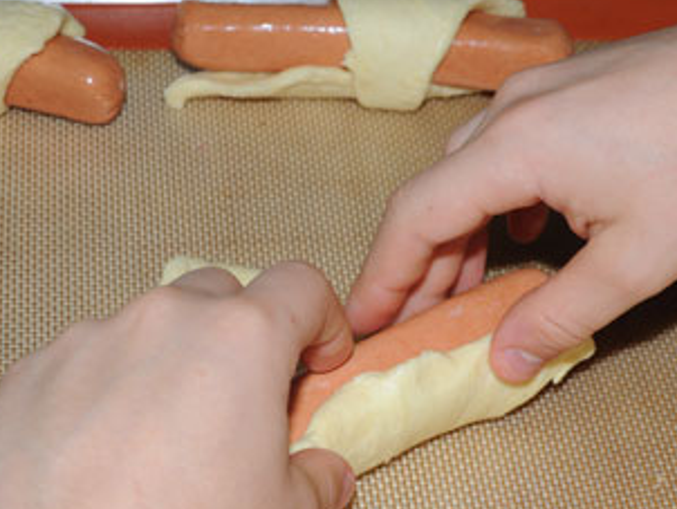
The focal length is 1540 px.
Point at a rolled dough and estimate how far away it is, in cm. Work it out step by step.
Pixel: (409, 393)
Opposite edges: (162, 281), (588, 357)
Size in the image = √((588 − 162)² + (357 − 281)²) = 433 px
Actual size ≈ 12.9 cm
Depth = focal length × actual size ÷ size in the image = 1540 × 12.9 ÷ 433 = 45.9 cm
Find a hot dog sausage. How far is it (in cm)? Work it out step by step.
Pixel: (330, 41)
Opposite edges: (173, 32), (568, 50)
Size in the image = √((568 − 173)² + (50 − 32)²) = 395 px
Actual size ≈ 13.6 cm
Depth = focal length × actual size ÷ size in the image = 1540 × 13.6 ÷ 395 = 53.0 cm
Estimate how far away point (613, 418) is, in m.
0.498
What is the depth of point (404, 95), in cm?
54.6
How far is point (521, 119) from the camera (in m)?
0.431
